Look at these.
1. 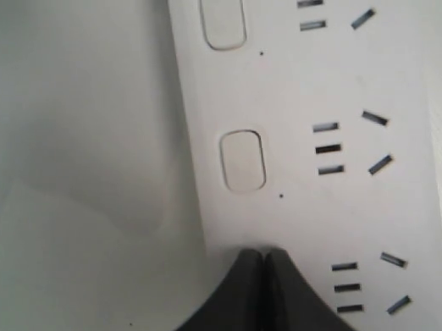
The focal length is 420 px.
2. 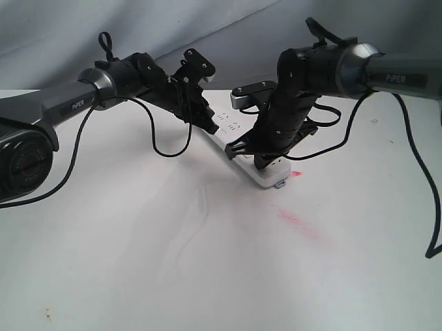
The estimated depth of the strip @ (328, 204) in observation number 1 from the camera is 122 millimeters.
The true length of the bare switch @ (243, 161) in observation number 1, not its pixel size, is 18 millimeters.
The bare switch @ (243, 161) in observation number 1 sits 121 millimeters from the camera.
